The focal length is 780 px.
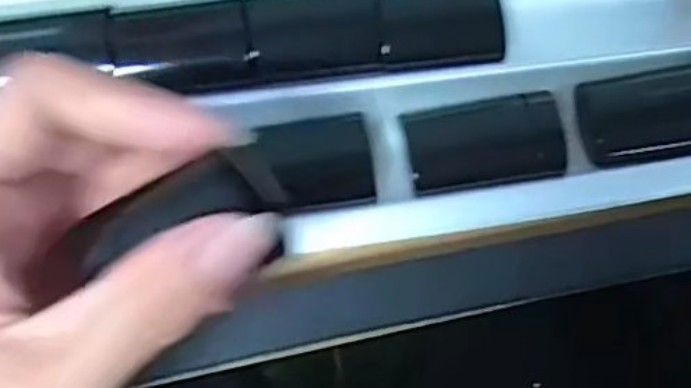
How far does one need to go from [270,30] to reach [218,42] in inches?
0.75

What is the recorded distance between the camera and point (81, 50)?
28.2 centimetres

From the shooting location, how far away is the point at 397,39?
0.290 meters

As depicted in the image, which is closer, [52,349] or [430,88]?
[52,349]

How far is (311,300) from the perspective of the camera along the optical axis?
0.273 metres

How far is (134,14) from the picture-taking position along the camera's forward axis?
0.287 metres

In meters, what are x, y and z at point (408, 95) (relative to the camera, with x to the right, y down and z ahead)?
(0.024, -0.037, 0.293)

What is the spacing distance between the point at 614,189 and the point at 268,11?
14.3 centimetres

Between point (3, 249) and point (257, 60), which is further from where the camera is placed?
point (257, 60)

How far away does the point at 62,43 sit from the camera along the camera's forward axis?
0.283m

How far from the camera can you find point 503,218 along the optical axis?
0.936ft

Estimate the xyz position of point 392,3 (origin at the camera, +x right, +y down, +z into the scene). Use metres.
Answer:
(0.018, -0.070, 0.290)

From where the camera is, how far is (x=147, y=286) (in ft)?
0.576

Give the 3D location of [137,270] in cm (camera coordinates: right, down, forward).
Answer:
(-4.6, 1.7, 17.5)

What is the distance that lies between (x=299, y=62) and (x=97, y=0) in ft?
0.247

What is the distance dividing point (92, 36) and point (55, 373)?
0.150m

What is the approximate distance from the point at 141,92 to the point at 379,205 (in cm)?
10.8

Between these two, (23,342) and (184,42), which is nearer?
(23,342)

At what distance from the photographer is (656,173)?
11.40 inches

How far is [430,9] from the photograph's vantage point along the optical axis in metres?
0.292

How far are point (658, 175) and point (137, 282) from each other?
0.201 meters
